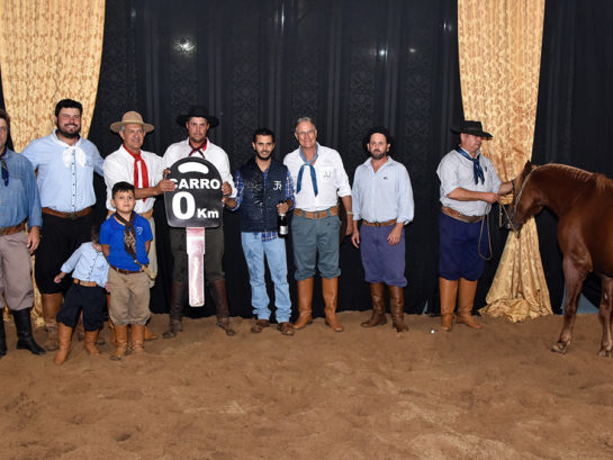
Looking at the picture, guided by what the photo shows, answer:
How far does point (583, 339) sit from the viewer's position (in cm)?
444

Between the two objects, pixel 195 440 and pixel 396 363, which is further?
pixel 396 363

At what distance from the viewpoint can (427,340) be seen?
4.45 meters

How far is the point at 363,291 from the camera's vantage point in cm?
527

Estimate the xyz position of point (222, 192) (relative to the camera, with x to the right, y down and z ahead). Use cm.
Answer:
(-64, -28, 428)

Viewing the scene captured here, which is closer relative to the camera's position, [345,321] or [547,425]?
[547,425]

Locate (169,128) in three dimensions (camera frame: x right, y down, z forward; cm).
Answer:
(-119, -88, 492)

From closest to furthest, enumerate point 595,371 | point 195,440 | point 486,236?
point 195,440 < point 595,371 < point 486,236

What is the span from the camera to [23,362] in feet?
13.0

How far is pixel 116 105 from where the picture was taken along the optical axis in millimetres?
4894

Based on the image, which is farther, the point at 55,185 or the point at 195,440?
the point at 55,185

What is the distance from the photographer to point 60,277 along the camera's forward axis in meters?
4.12

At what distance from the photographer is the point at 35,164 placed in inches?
166

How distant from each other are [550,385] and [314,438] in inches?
65.4

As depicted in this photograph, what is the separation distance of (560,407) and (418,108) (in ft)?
9.60

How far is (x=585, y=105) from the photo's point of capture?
5.26 m

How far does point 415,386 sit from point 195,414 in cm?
137

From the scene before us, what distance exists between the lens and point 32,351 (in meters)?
4.14

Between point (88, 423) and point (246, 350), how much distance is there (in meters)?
1.38

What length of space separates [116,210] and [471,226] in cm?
279

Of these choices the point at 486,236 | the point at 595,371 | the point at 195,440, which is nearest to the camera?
the point at 195,440

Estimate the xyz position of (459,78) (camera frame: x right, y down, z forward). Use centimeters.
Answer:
(143, -142, 514)

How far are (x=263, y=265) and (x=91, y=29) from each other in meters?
2.43
